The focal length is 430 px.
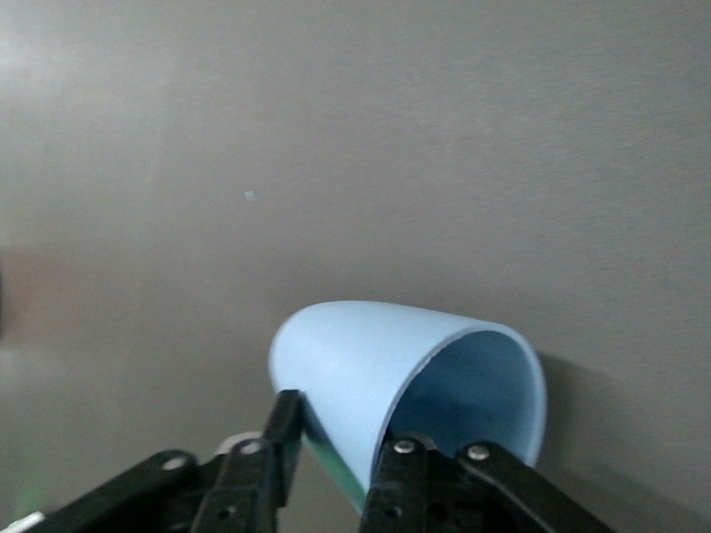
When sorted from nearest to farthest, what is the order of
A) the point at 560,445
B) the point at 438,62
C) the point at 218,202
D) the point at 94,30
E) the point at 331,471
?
the point at 331,471, the point at 560,445, the point at 438,62, the point at 218,202, the point at 94,30

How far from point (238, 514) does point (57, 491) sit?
23.17 inches

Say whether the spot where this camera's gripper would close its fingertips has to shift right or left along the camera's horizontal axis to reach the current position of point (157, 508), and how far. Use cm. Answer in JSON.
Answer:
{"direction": "left", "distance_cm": 3.8}

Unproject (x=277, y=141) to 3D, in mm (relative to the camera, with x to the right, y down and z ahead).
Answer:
(-54, -85, 283)

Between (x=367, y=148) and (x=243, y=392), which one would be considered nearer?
(x=367, y=148)

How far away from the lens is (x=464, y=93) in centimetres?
20.2

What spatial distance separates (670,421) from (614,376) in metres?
0.021

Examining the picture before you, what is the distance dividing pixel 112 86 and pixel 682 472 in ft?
1.765

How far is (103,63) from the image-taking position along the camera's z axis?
0.456 m

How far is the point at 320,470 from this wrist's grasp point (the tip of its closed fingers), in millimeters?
104

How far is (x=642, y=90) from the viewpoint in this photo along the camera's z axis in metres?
0.158

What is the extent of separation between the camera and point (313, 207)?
10.27 inches

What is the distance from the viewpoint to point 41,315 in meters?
0.567

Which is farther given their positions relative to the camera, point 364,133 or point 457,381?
point 364,133

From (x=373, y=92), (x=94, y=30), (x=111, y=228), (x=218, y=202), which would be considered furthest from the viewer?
(x=94, y=30)

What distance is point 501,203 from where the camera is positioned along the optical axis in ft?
0.624

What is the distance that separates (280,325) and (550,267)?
167 mm

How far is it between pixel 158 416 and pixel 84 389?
16.3 cm

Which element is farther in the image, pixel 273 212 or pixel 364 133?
pixel 273 212

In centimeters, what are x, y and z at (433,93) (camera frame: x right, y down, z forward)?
(3.7, -8.8, 21.2)

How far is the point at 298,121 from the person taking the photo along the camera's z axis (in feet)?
0.891

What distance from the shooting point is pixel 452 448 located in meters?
0.175

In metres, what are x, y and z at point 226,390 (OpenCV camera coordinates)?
(-0.096, 0.086, 0.311)

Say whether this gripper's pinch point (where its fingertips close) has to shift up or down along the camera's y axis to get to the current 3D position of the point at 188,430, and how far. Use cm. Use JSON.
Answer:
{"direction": "down", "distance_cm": 6.4}

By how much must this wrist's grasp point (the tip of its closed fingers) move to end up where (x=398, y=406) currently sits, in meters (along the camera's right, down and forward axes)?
(0.028, 0.000, 0.034)

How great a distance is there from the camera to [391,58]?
228 mm

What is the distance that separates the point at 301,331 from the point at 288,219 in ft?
0.371
